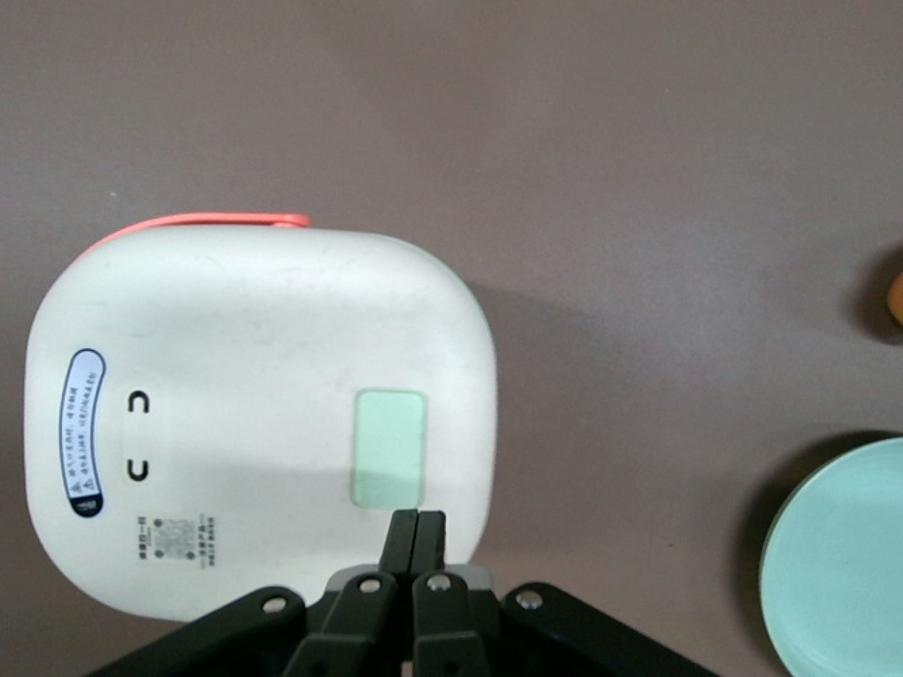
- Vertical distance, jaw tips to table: 8.8 inches
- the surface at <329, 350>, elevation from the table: 7.1 inches
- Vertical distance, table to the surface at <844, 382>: 0.0 inches
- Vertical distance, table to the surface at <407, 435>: 7.1 inches
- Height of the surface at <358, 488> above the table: 7.1 inches
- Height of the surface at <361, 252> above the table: 6.7 inches
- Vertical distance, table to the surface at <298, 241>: 6.7 inches
